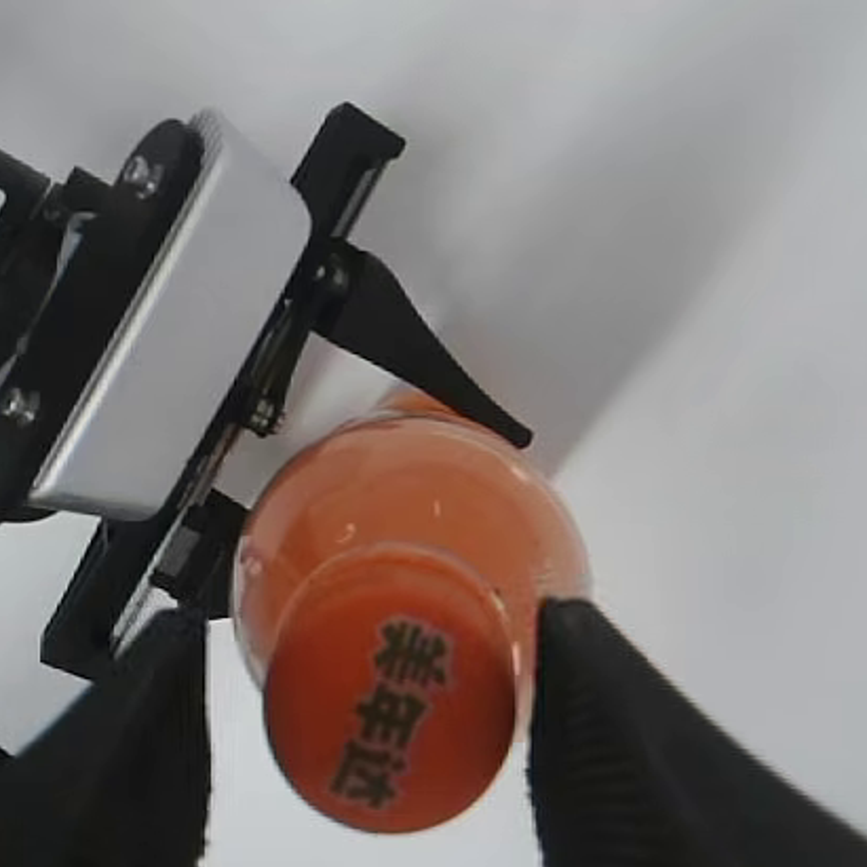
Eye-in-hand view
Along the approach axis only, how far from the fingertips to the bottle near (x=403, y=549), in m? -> 0.006 m
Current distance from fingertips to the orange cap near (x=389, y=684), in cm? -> 0.9 cm
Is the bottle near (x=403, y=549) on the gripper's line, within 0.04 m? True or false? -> true
